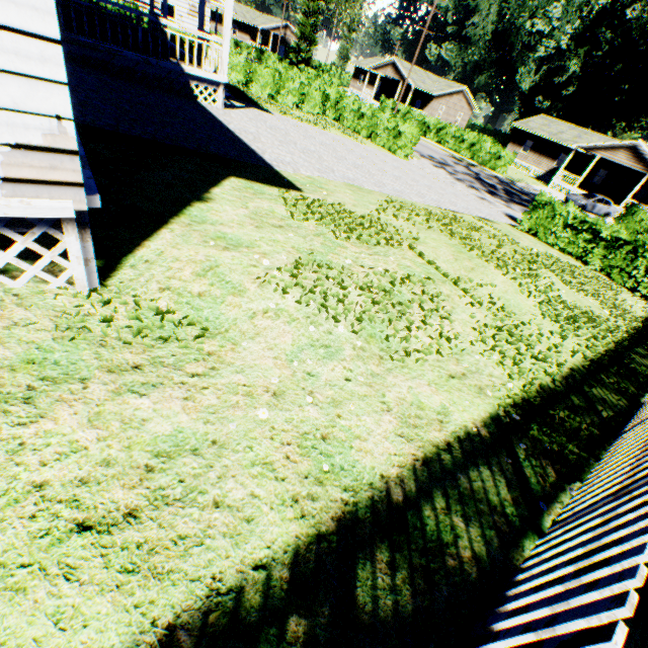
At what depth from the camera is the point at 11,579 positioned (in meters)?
1.67

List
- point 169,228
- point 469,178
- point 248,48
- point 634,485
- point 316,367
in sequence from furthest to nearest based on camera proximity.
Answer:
point 248,48 > point 469,178 > point 169,228 > point 316,367 > point 634,485

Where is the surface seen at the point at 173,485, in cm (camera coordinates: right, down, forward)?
(-103, 111, 222)

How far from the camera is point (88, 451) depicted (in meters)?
2.22

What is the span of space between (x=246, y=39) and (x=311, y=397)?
82.2 metres

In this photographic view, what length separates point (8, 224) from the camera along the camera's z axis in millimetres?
2705

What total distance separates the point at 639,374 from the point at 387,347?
578 centimetres

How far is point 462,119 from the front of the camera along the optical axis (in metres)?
53.5

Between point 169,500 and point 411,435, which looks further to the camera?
point 411,435

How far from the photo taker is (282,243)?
495 centimetres

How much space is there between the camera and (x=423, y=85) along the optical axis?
4609 cm

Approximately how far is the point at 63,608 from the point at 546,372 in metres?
5.96

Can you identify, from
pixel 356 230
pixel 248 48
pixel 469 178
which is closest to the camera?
pixel 356 230

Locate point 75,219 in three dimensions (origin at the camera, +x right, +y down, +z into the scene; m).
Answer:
(-2.18, -0.92, 2.85)

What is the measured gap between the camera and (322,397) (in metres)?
3.33

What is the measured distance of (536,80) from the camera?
2072 inches

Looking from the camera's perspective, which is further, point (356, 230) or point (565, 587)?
point (356, 230)

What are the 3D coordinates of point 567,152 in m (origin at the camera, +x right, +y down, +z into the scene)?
(30.58, -21.55, 40.69)

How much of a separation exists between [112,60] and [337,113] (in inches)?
823

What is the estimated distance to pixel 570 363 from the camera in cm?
568

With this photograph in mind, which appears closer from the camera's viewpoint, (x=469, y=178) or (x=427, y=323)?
(x=427, y=323)

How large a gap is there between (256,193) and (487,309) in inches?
189

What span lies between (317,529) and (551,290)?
27.2 feet
